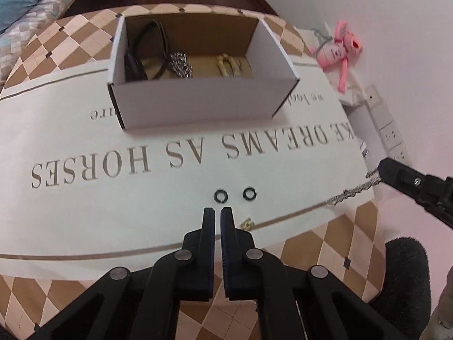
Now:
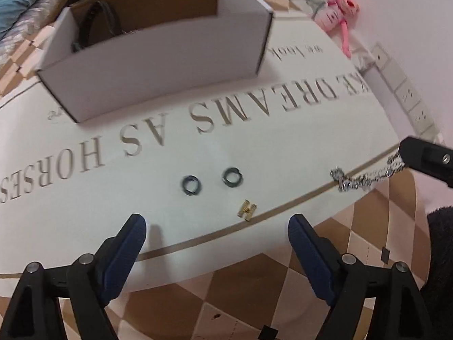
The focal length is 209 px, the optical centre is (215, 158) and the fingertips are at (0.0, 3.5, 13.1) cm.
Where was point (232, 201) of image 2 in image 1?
[247, 210]
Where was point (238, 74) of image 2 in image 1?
[259, 115]
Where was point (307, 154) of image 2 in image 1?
[300, 183]
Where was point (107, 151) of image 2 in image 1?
[153, 159]
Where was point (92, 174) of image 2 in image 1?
[139, 177]
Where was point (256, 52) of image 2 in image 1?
[278, 103]
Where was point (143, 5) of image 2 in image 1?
[189, 32]
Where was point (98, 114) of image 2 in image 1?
[144, 126]
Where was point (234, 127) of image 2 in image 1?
[253, 157]
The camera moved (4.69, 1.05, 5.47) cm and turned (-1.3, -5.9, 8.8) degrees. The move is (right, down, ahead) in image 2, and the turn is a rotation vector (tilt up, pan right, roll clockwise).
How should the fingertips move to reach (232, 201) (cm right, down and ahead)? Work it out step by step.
Same point in image 1: (247, 210)
Lens distortion: small
With the camera's turn undone = (247, 210) rotated by (1.3, 5.9, -8.8) degrees = (277, 199)
Disparity in x = 277 - 232 = 45 px
Pixels from centre = 277 - 215 = 62 px
Depth = (focal length * move right - pixels from centre * move ahead) / disparity = (209 * 4.69 - 62 * 5.47) / 45 = (980.21 - 339.14) / 45 = 641.07 / 45 = 14.2 cm
Right of the camera = (x - centre x) * depth / focal length = (232 - 215) * 14.2 / 209 = 1.2 cm
Down from the camera = (y - centre y) * depth / focal length = (201 - 158) * 14.2 / 209 = 2.9 cm
From the fingertips = (right, down, depth) - fingertips = (1.2, 2.9, 14.2) - (0.0, 3.5, 13.1) = (1.2, -0.6, 1.1) cm
Would closing now pinch that exact spot? maybe
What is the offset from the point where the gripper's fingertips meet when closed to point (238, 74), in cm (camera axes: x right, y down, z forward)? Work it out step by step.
Same point in image 1: (259, 115)
Lens distortion: small
With the camera's turn undone = (259, 115) rotated by (1.3, 5.9, -8.8) degrees = (274, 101)
Disparity in x = 274 - 238 = 36 px
Pixels from centre = 274 - 215 = 59 px
Depth = (focal length * move right - pixels from centre * move ahead) / disparity = (209 * 4.69 - 59 * 5.47) / 36 = (980.21 - 322.73) / 36 = 657.48 / 36 = 18.3 cm
Right of the camera ≈ 2.1 cm
Down from the camera ≈ -7.9 cm
From the fingertips = (right, down, depth) - fingertips = (2.1, -7.9, 18.3) - (0.0, 3.5, 13.1) = (2.1, -11.4, 5.2) cm
Would closing now pinch that exact spot? no
